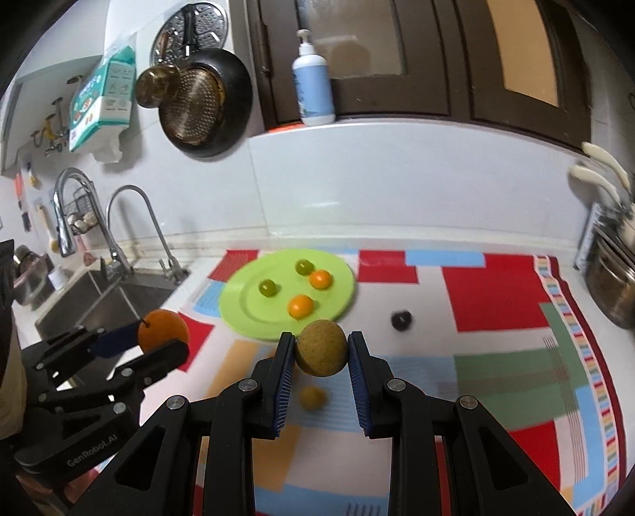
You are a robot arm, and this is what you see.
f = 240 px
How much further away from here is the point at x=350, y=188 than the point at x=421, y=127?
Approximately 0.094 metres
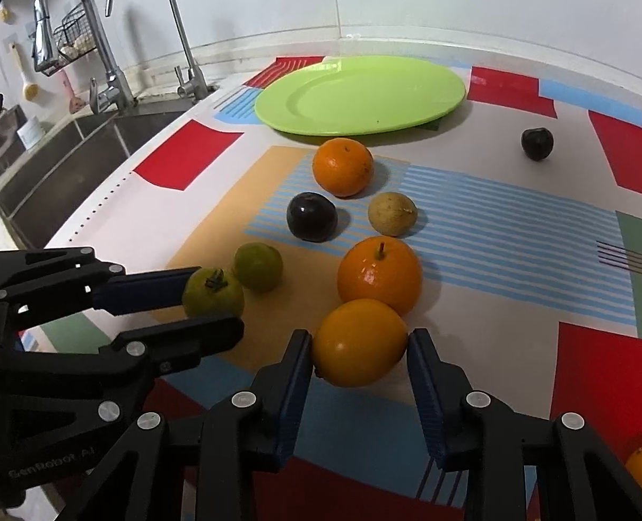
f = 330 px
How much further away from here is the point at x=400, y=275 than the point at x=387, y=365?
Approximately 0.030 metres
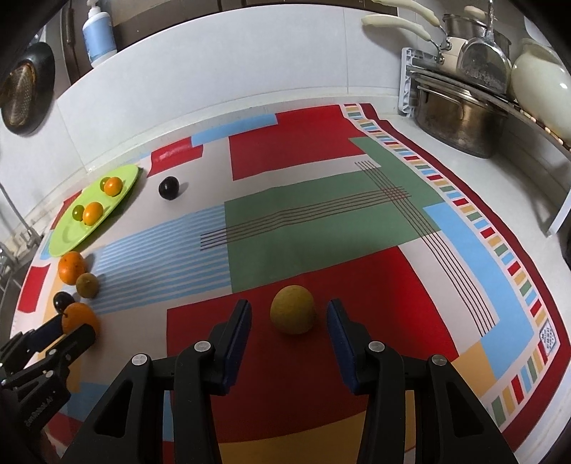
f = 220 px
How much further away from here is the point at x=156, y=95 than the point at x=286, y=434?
Approximately 0.186 metres
